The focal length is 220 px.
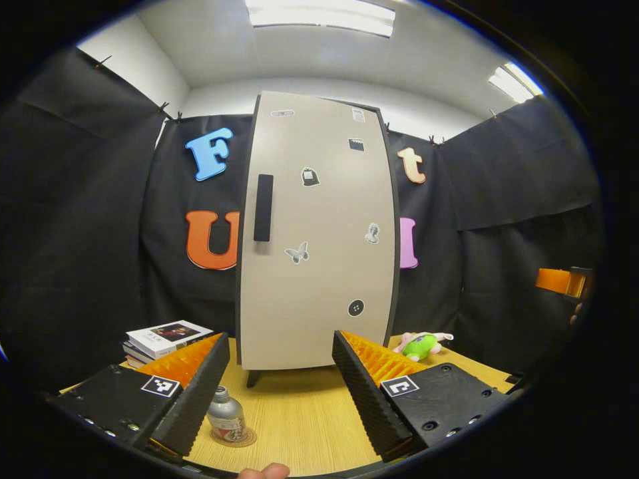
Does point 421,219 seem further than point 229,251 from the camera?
Yes

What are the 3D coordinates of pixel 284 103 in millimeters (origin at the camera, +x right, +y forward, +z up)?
(-82, 487, 441)

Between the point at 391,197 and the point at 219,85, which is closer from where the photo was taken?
the point at 391,197

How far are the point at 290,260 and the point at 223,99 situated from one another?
1672 mm

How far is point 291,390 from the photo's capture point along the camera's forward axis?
1.522 feet

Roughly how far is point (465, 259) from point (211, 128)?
174.4cm

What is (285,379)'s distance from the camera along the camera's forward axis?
0.525 meters

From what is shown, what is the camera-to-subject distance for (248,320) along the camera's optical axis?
1.319 ft

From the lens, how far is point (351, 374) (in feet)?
0.335

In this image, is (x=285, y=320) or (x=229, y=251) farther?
(x=229, y=251)

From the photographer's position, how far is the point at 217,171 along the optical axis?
91.9 cm

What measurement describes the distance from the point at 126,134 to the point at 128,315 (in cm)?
98.3

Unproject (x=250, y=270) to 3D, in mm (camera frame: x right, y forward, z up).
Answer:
(-140, 416, -73)

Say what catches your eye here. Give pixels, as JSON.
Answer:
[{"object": "small metal bottle", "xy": [226, 418]}]

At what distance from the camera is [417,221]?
3.791 feet

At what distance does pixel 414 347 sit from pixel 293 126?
2.827ft

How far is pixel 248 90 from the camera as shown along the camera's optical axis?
1.278 metres

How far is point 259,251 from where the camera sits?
42.7 cm
